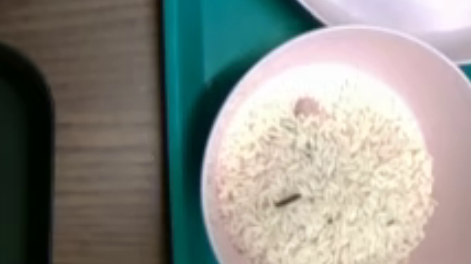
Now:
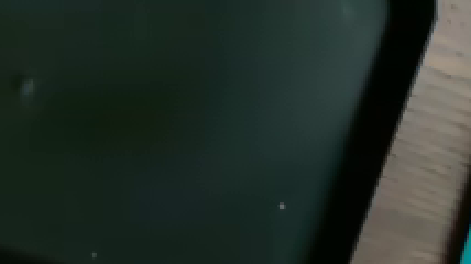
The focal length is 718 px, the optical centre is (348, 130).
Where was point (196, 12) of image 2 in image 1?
out of view
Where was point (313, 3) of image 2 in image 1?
out of view
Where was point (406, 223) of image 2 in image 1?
out of view
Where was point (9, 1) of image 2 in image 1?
out of view
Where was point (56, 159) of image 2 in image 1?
out of view
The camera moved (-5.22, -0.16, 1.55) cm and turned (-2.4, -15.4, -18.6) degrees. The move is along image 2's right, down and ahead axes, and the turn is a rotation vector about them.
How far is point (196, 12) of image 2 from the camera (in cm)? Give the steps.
Match in image 1: out of view, so can't triangulate
Depth by eye: about 27.1 cm
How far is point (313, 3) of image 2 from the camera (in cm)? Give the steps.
Match in image 1: out of view, so can't triangulate
Depth by eye: about 27.4 cm
